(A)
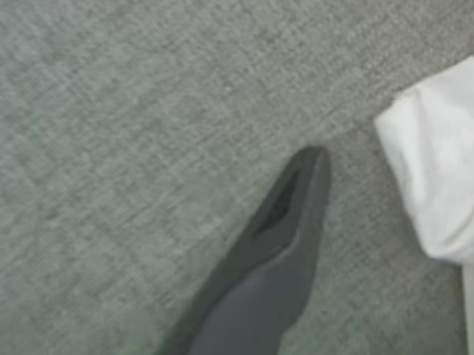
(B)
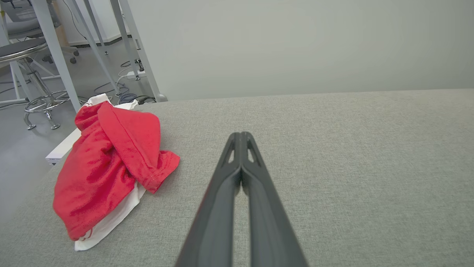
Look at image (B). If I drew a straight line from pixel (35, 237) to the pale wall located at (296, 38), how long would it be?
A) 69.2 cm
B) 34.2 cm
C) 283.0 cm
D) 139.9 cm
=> A) 69.2 cm
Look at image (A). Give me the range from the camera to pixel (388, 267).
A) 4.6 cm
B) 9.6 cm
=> B) 9.6 cm
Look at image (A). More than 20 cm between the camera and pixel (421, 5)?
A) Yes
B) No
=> B) No
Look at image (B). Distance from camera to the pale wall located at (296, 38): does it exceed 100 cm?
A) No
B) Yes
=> A) No
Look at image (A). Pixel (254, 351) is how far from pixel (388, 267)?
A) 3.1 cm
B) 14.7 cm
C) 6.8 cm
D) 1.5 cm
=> A) 3.1 cm
